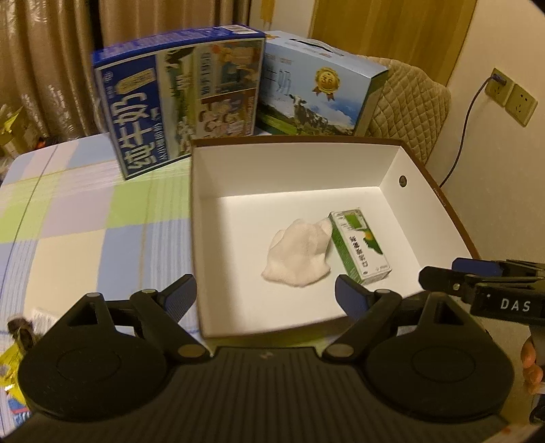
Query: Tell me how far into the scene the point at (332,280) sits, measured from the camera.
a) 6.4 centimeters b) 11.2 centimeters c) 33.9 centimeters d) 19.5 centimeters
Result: c
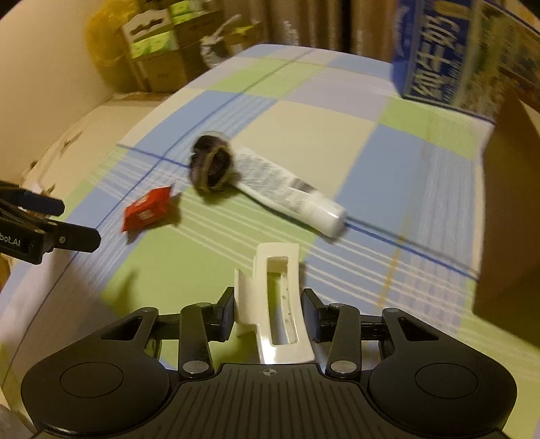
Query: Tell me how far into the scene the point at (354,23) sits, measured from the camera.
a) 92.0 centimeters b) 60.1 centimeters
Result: a
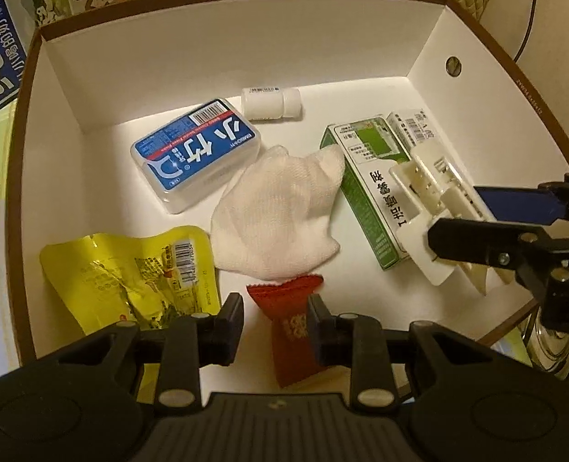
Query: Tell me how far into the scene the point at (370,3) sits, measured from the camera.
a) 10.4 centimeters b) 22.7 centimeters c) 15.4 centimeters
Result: b
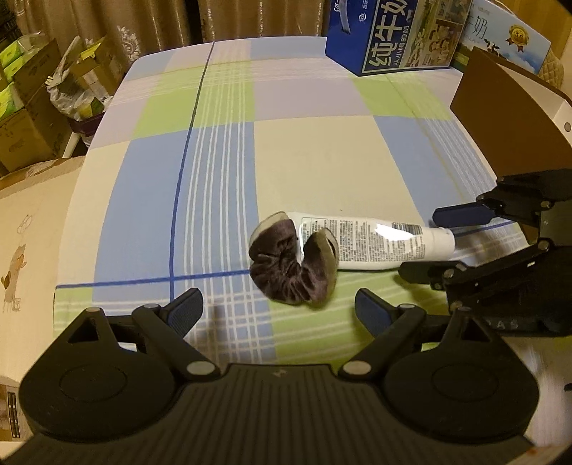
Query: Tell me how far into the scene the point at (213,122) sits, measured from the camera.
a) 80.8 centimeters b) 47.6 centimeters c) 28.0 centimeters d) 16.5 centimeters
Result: c
